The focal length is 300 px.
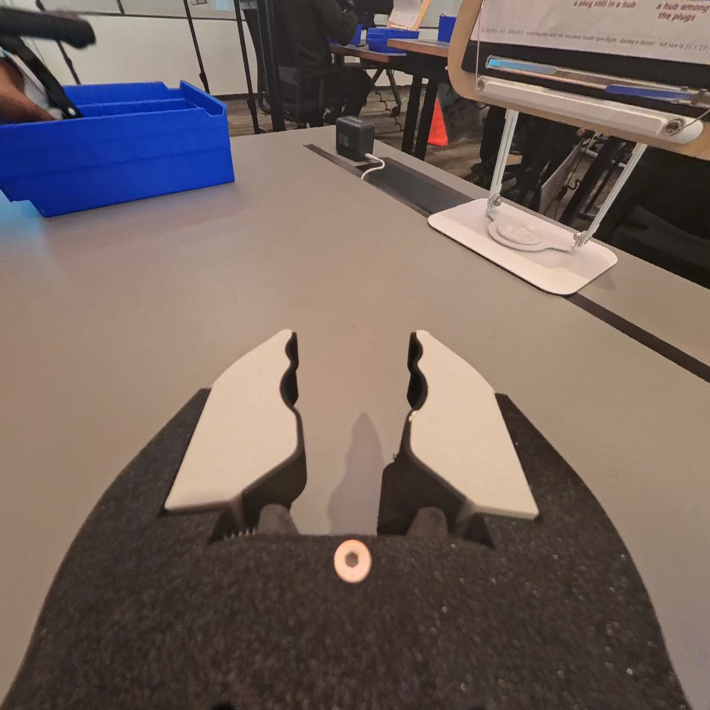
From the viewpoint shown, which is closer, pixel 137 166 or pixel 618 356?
pixel 618 356

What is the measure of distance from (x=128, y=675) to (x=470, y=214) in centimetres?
54.4

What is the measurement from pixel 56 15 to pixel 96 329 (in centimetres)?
41.7

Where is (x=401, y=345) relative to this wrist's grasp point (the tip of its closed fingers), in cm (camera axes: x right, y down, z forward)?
(4.4, 0.0, 14.0)

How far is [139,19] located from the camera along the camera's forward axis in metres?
3.325

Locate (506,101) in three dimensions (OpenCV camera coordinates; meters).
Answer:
(0.170, -0.283, 0.333)

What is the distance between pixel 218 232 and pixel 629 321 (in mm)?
505

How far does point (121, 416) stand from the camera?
0.729 feet

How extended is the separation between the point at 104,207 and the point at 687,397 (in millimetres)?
717

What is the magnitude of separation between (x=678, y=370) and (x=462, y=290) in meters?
0.210

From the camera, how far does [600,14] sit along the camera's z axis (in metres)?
0.257

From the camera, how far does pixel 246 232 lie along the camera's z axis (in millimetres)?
403

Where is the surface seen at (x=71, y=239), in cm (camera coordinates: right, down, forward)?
(-35.3, -14.4, 37.1)

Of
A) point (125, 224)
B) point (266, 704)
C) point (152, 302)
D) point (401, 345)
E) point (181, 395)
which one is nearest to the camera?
point (266, 704)

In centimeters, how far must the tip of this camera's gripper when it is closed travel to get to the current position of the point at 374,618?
11.1

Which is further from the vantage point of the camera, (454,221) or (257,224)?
(454,221)

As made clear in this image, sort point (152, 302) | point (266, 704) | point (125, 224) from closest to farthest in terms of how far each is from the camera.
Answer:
point (266, 704) → point (152, 302) → point (125, 224)

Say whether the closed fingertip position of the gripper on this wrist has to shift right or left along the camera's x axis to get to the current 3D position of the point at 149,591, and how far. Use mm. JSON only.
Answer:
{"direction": "left", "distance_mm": 31}

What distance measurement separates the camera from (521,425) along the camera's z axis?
80 millimetres

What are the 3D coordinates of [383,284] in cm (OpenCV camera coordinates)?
(3.3, -8.1, 34.4)

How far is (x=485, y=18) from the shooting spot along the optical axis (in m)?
0.320

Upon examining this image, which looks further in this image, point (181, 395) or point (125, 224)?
point (125, 224)

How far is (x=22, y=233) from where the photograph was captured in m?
0.373

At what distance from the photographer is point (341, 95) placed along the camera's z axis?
219.3 centimetres

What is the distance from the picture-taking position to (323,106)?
2144 millimetres

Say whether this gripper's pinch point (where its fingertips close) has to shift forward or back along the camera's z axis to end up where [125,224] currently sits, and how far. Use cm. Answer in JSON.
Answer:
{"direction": "forward", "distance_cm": 25.8}

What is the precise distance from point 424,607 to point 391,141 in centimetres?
407.0
